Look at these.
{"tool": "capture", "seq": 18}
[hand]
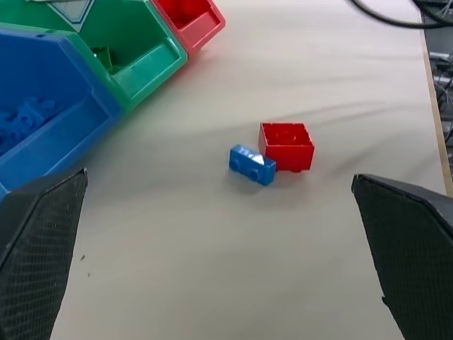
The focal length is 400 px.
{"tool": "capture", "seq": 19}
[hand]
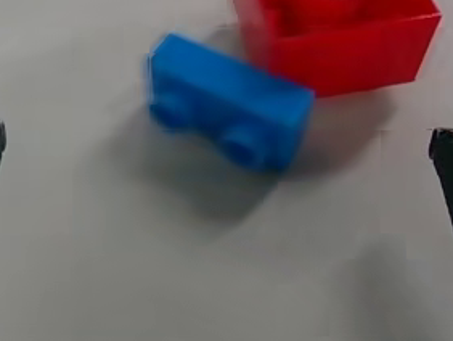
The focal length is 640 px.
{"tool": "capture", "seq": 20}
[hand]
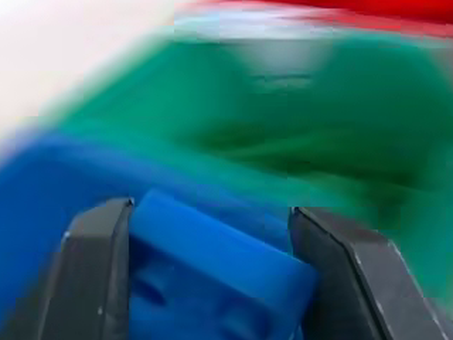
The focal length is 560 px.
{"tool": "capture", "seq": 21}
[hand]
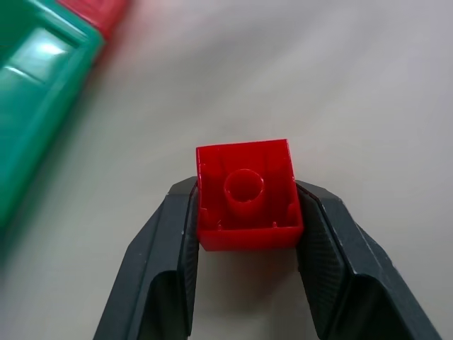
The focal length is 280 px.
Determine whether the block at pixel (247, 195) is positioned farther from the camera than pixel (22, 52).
No.
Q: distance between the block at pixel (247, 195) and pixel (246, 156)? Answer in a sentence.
The segment joining the block at pixel (247, 195) and pixel (246, 156) has a length of 1.3 centimetres.
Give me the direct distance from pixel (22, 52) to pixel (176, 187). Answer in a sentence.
The vector from pixel (22, 52) to pixel (176, 187) has a length of 11.0 centimetres.
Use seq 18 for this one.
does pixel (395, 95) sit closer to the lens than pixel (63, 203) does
No.
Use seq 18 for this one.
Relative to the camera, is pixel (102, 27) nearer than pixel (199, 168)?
No.
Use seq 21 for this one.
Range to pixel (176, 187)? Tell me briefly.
Measured from the camera, pixel (176, 187) is 8.6 centimetres away.
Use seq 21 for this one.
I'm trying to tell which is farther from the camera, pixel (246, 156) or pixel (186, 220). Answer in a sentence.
Between pixel (246, 156) and pixel (186, 220), the more distant from the lens is pixel (246, 156).
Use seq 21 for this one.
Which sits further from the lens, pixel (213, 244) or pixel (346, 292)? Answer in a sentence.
Given pixel (346, 292) and pixel (213, 244), the farther one from the lens is pixel (213, 244).
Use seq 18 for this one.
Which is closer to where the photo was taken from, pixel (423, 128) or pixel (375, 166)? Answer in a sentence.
In the comparison between pixel (423, 128) and pixel (375, 166), the closer to the camera is pixel (375, 166).
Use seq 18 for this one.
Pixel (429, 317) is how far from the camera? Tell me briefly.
The z-distance from the camera to pixel (429, 317) is 7.5 centimetres.
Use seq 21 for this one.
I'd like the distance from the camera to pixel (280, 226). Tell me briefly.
The z-distance from the camera to pixel (280, 226) is 8.7 centimetres.
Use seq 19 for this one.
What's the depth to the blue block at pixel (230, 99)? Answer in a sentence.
The depth of the blue block at pixel (230, 99) is 11.9 centimetres.
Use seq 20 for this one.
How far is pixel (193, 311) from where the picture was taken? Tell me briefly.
The camera sees pixel (193, 311) at a depth of 8.6 centimetres.
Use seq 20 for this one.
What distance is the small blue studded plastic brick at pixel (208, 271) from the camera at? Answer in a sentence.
The small blue studded plastic brick at pixel (208, 271) has a depth from the camera of 8.1 centimetres.
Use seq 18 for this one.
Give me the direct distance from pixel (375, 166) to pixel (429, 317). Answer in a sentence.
The real-world distance between pixel (375, 166) and pixel (429, 317) is approximately 21.0 centimetres.
